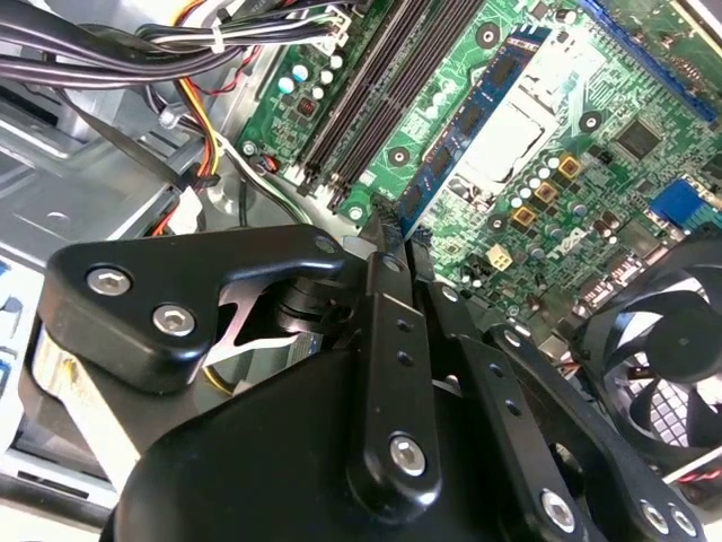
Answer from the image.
- Depth to the stick at column 468, row 119, please. Give it in inches. Digits only.
= 6.4
- Depth to point column 573, row 108, please. Give it in inches. Digits only.
= 9.4
- Depth to the fan at column 666, row 340, please. Give it in inches. Digits only.
= 8.1
